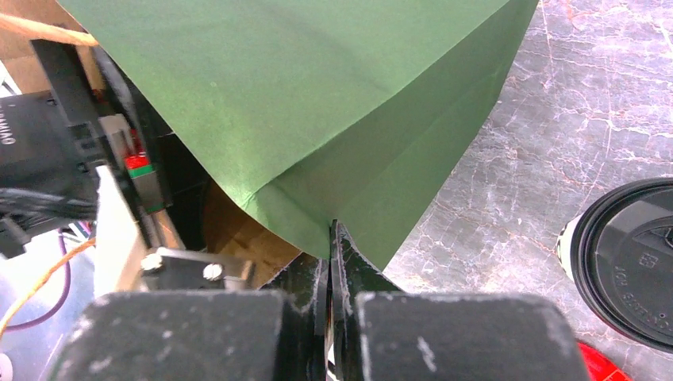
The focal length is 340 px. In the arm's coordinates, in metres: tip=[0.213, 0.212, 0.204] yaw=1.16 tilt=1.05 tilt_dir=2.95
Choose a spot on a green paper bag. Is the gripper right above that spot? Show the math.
Green paper bag: at (325, 98)
Going straight down, the gripper lands at: (331, 230)
Gap right in the picture ≈ 0.011 m
Gap up in the picture ≈ 0.045 m
Picture right, in the arm's axes = (cos(yaw), sin(yaw)) = (cos(1.16), sin(1.16)) = (0.399, 0.917)
Picture up, in the arm's axes = (-sin(yaw), cos(yaw)) = (-0.917, 0.399)
Move = gap right × picture right + gap up × picture up = 0.011 × (0.399, 0.917) + 0.045 × (-0.917, 0.399) = (-0.037, 0.028) m
Target = tip + move = (0.213, 0.212) + (-0.037, 0.028) = (0.176, 0.240) m
Length of the move = √((-0.037)² + 0.028²) = 0.046 m
Lined up (within 0.02 m)? 0.046 ≥ 0.02, so no
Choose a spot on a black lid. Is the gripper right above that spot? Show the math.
Black lid: at (622, 236)
Going straight down, the gripper lands at: (331, 230)
Gap right in the picture ≈ 0.130 m
Gap up in the picture ≈ -0.003 m
Picture right, in the arm's axes = (cos(yaw), sin(yaw)) = (cos(1.16), sin(1.16)) = (0.399, 0.917)
Picture up, in the arm's axes = (-sin(yaw), cos(yaw)) = (-0.917, 0.399)
Move = gap right × picture right + gap up × picture up = 0.130 × (0.399, 0.917) + (-0.003) × (-0.917, 0.399) = (0.055, 0.118) m
Target = tip + move = (0.213, 0.212) + (0.055, 0.118) = (0.268, 0.330) m
Length of the move = √(0.055² + 0.118²) = 0.130 m
Lined up (within 0.02 m)? 0.130 ≥ 0.02, so no
